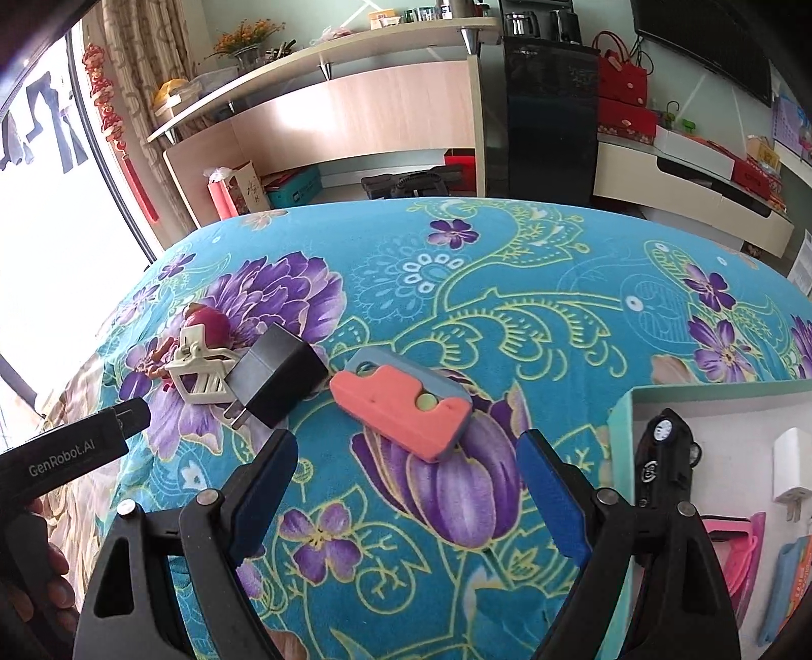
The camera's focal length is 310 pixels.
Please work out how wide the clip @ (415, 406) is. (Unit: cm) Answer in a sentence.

Side to side, the width of the clip @ (415, 406) is about 3.9 cm.

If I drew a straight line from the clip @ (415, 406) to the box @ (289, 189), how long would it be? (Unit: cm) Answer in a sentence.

The direct distance between the clip @ (415, 406) and the box @ (289, 189) works out to 149.8 cm.

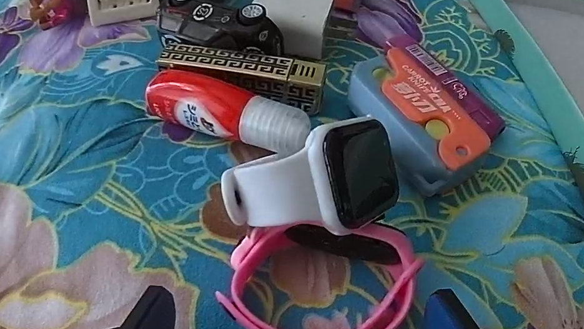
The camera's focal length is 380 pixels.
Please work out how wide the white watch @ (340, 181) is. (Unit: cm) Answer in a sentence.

Side to side, the width of the white watch @ (340, 181) is about 2.7 cm.

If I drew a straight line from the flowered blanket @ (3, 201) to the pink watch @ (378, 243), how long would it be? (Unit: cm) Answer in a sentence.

The direct distance between the flowered blanket @ (3, 201) and the pink watch @ (378, 243) works out to 17.2 cm.

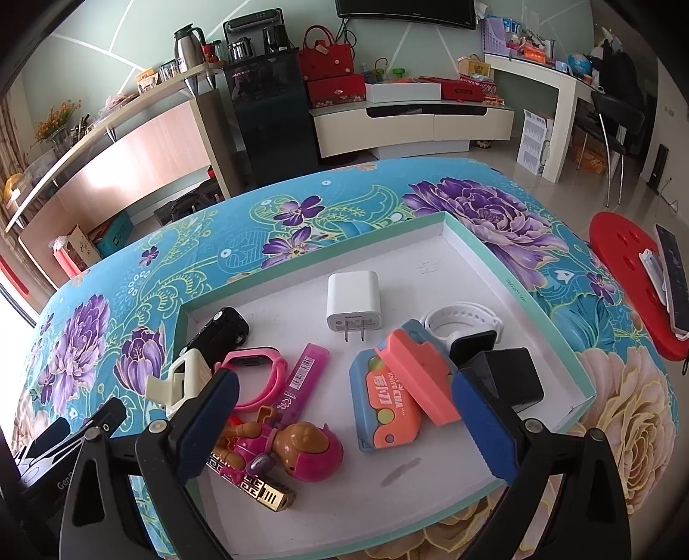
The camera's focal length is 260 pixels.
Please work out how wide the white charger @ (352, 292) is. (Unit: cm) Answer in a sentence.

Side to side, the width of the white charger @ (352, 292) is about 4.1 cm.

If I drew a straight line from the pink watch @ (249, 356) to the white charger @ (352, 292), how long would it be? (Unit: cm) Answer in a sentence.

The direct distance between the pink watch @ (249, 356) and the white charger @ (352, 292) works out to 9.5 cm.

